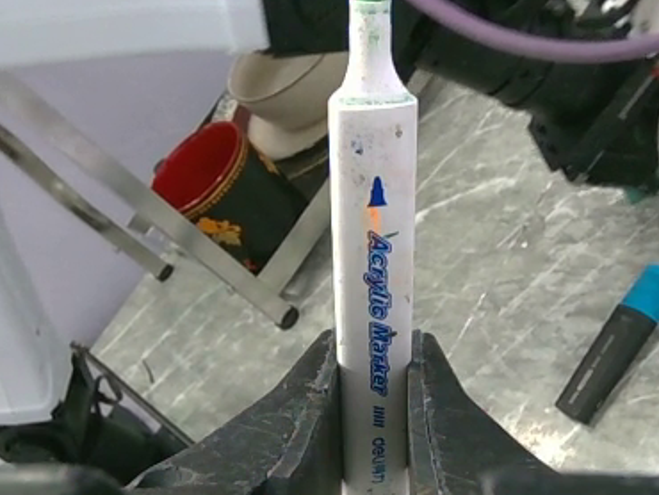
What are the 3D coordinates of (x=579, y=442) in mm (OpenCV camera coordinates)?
(144, 112, 387)

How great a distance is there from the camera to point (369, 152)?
0.347 ft

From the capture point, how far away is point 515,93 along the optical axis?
0.368m

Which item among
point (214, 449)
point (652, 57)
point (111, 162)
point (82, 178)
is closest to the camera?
point (214, 449)

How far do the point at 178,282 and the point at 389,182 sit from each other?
2.413 feet

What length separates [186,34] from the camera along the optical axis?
0.336 meters

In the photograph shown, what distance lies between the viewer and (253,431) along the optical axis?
9.2cm

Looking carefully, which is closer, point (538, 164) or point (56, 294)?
point (538, 164)

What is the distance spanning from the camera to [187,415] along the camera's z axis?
2.144ft

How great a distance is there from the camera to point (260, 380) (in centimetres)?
61.4

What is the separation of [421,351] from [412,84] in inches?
23.72

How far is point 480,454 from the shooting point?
3.18 inches

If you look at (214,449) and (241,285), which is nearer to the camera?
(214,449)

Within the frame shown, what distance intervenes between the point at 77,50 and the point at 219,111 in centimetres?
51.7

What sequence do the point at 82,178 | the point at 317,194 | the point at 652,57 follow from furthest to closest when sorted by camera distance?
the point at 82,178, the point at 317,194, the point at 652,57

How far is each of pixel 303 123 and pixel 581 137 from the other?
373 millimetres

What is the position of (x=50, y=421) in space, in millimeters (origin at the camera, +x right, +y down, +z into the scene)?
(-206, 129, 539)

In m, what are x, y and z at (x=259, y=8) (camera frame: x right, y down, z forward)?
(-0.031, -0.109, 0.324)

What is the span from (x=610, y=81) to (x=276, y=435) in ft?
1.107

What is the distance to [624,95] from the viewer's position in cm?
36.4

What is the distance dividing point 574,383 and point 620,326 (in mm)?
43

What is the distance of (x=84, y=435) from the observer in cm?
56.9
